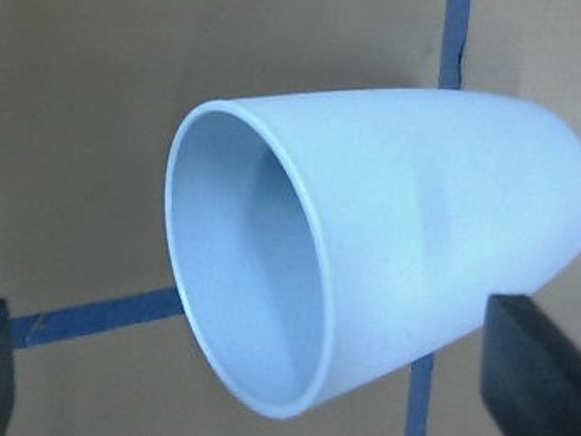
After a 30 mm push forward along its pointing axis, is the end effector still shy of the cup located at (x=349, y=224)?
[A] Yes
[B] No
[B]
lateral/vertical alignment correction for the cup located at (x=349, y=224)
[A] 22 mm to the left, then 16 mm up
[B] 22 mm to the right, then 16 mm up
[B]
